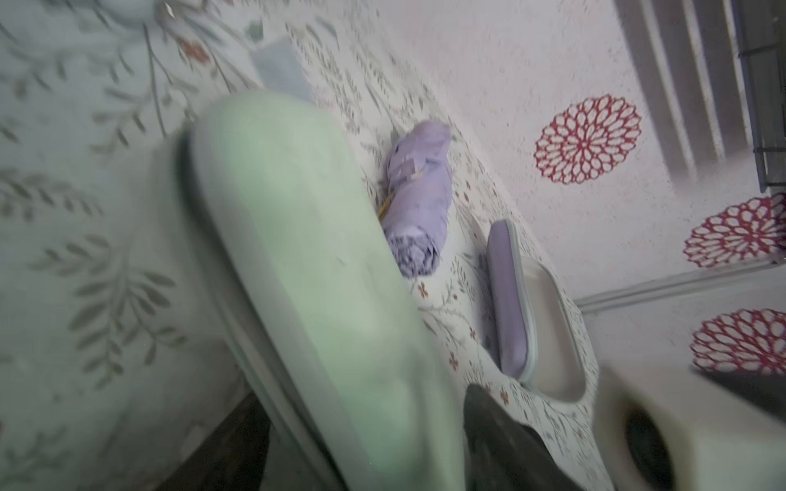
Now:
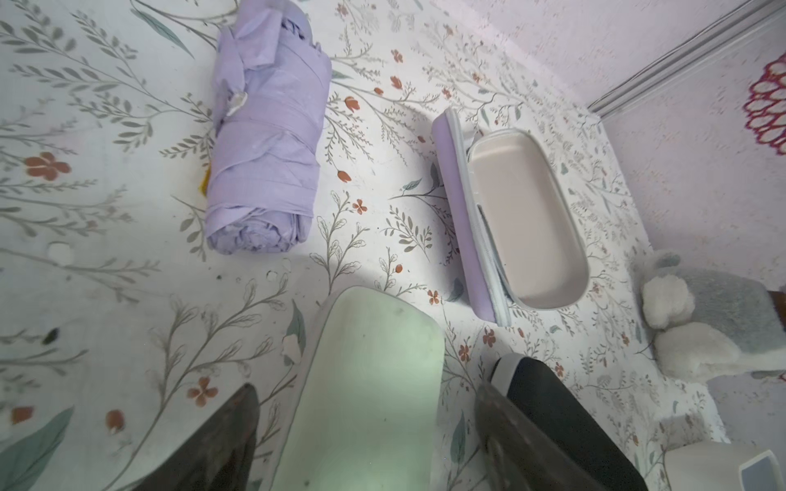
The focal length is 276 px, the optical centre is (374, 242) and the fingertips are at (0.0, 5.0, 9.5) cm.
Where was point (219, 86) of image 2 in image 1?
[405, 161]
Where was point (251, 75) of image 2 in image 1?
[425, 163]
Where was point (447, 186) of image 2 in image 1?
[497, 268]
